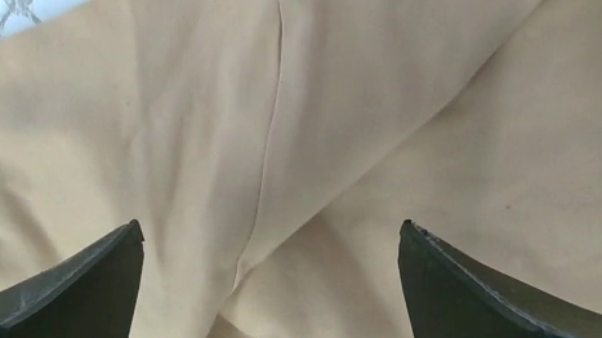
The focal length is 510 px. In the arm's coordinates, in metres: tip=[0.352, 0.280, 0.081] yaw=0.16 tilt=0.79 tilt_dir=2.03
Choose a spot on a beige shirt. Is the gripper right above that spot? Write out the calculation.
Beige shirt: pixel (440, 41)
Going straight down, the gripper lands at: (316, 197)
Gap right in the image ≈ 0.048 m
Gap up in the image ≈ 0.062 m
Image right, in the arm's axes = (cos(yaw), sin(yaw)) = (cos(0.16), sin(0.16)) = (0.987, 0.159)
Image up, in the arm's axes = (-sin(yaw), cos(yaw)) = (-0.159, 0.987)
Move = gap right × image right + gap up × image up = 0.048 × (0.987, 0.159) + 0.062 × (-0.159, 0.987) = (0.038, 0.069) m
Goal = tip + move = (0.352, 0.280) + (0.038, 0.069) = (0.390, 0.349) m
Length of the move = √(0.038² + 0.069²) = 0.079 m
Lined up (within 0.02 m)? 0.079 ≥ 0.02, so no
